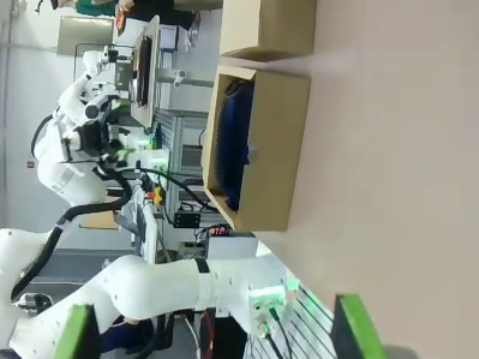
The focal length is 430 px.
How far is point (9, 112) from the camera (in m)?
5.235
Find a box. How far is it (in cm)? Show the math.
Pixel: (280, 102)
Opposite edges: (239, 230), (263, 71)
Span in the image = sqrt((263 - 239)^2 + (230 - 71)^2) = 161 px
Physical span ≈ 23.5 cm
Depth = focal length * physical span / span in the image = 430 * 23.5 / 161 = 62.8 cm
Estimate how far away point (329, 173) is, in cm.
53.9
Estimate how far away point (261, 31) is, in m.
0.561
